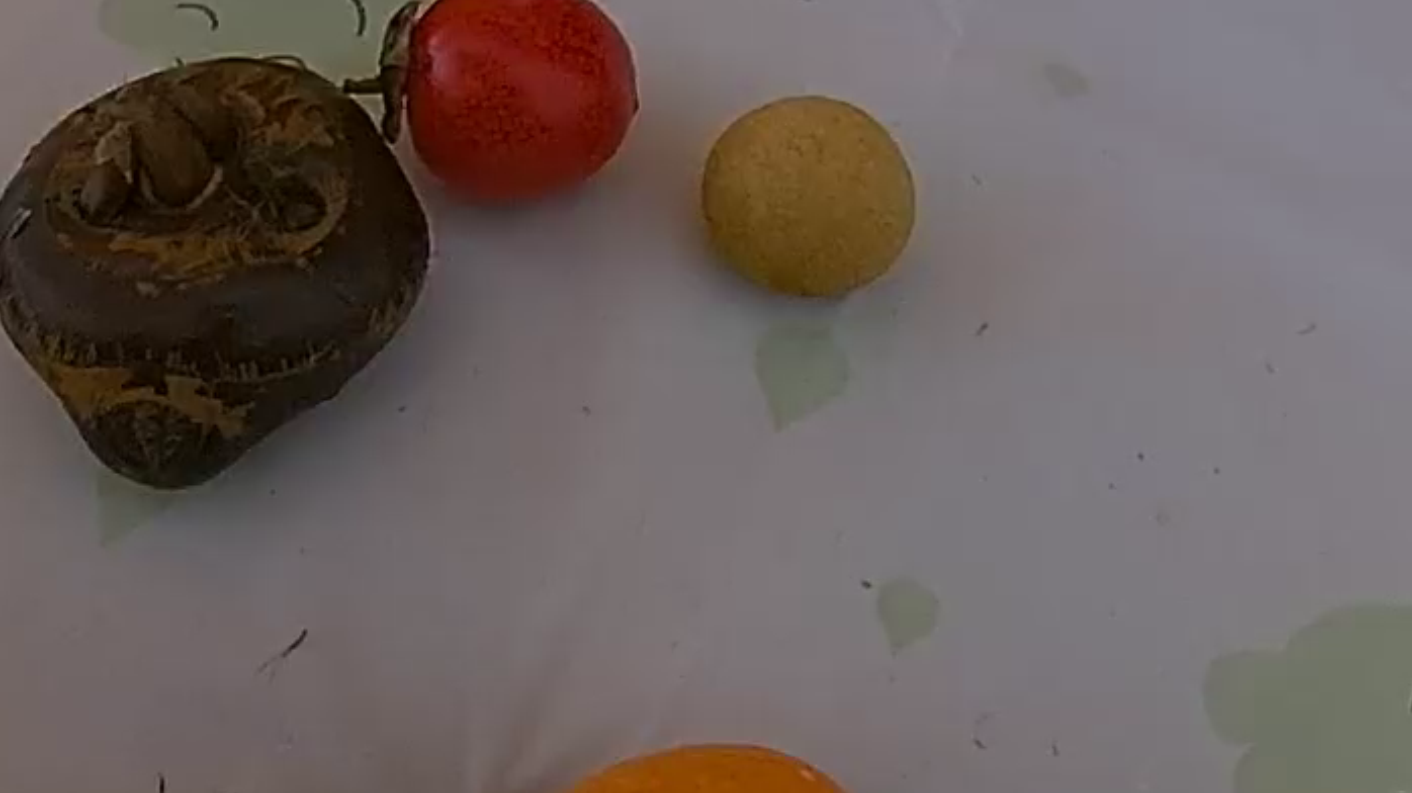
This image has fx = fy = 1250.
If the gripper ignored the item closer to the image's bottom edge, which of the glossy red tomato at (506,69) or the small yellow-brown round fruit at (810,197) would it pick? Answer in JSON. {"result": "the glossy red tomato"}
In image coordinates where x increases rightward, what sign, positive or negative, does the horizontal displacement from the small yellow-brown round fruit at (810,197) to the glossy red tomato at (506,69) have? Answer in JSON. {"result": "negative"}
Would moving the small yellow-brown round fruit at (810,197) a bit to the right, as the camera sees it, bring it sideways closer to the glossy red tomato at (506,69)? Answer in JSON. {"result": "no"}
